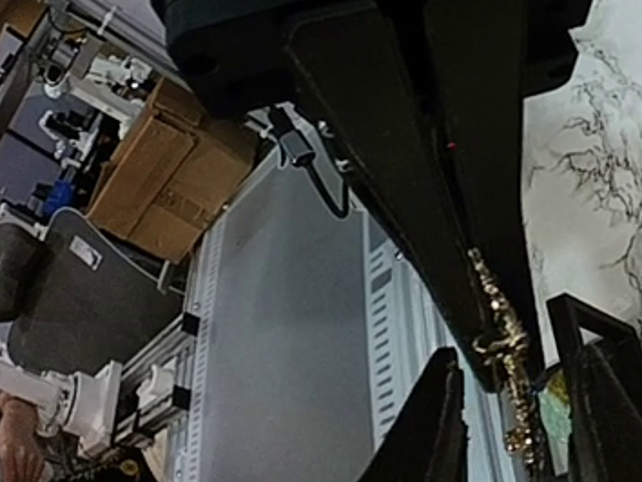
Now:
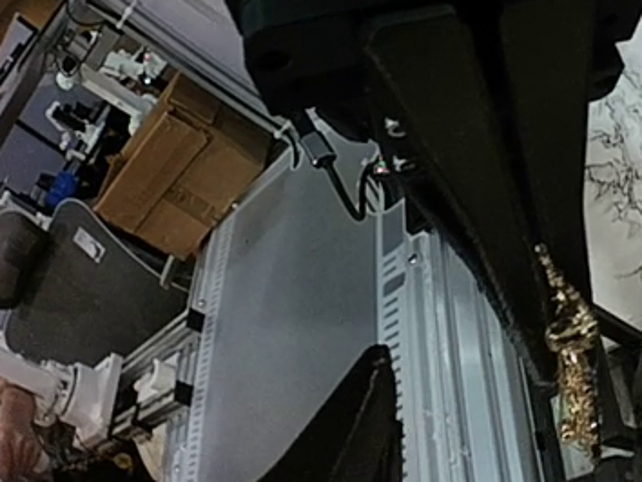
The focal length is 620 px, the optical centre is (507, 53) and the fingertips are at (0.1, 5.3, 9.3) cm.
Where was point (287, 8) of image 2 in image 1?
[209, 9]
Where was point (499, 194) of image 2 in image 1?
[431, 195]
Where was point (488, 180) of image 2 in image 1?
[419, 180]
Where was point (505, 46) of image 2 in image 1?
[433, 38]
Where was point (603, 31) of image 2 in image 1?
[548, 18]
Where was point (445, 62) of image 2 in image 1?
[369, 58]
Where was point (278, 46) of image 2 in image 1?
[203, 49]
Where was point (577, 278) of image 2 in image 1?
[515, 283]
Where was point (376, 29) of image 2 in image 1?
[295, 28]
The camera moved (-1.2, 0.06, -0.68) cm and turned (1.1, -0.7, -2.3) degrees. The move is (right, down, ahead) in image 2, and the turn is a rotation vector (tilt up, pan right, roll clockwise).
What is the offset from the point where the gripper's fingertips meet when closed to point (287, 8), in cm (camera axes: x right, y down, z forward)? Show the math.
Same point in image 1: (209, 9)
Lens distortion: too large to triangulate
Depth by eye ≈ 11.7 cm
Right of the camera ≈ -4.3 cm
Down from the camera ≈ -0.9 cm
From the fingertips = (right, down, depth) − fingertips = (-4.3, -0.9, 11.7) − (0.1, 5.3, 9.3) = (-4.4, -6.2, 2.4) cm
Between the fingers? no
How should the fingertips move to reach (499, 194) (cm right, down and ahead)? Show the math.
Same point in image 1: (431, 195)
Lens distortion: small
With the camera's turn undone = (431, 195) rotated by (-1.1, 0.7, 2.3) degrees = (432, 204)
Shift in x = 432 − 499 = -67 px
Pixels from centre = 432 − 507 = -75 px
Depth = (focal length × move right − pixels from centre × move ahead) ÷ shift = (620 × (-1.2) − (-75) × (-0.68)) ÷ (-67) = (-744 − 51) ÷ (-67) = -795 ÷ (-67) = 11.9 cm
Right of the camera = (x − centre x) × depth ÷ focal length = (499 − 507) × 11.9 ÷ 620 = -0.2 cm
Down from the camera = (y − centre y) × depth ÷ focal length = (194 − 53) × 11.9 ÷ 620 = 2.7 cm
From the fingertips = (right, down, depth) − fingertips = (-0.2, 2.7, 11.9) − (0.1, 5.3, 9.3) = (-0.3, -2.6, 2.6) cm
Between the fingers? no
